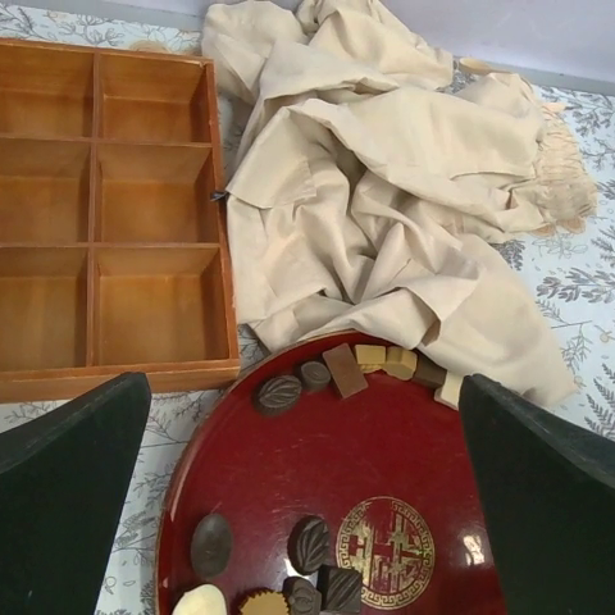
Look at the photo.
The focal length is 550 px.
Measured at the fingertips, my distance to the wooden tray at x=21, y=340 is 285 mm.
Measured at the fingertips, my distance to the chocolate at x=213, y=538 is 220 mm.
Measured at the fingertips, my distance to the cloth at x=395, y=173 is 301 mm.
